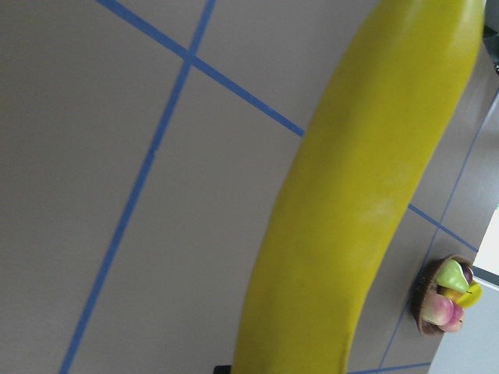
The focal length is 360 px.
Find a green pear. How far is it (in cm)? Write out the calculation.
Location: (451, 276)
Edge pixels: (450, 288), (458, 263)
Size in pixels = √((458 - 450)² + (288 - 263)²) = 26 px
Physical size ≈ 6.0 cm
Depth = focal length × physical size / size in pixels = 360 × 6.0 / 26 = 83.1 cm
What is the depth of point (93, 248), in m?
0.357
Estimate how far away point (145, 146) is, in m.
0.362
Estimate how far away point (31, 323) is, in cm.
34.0
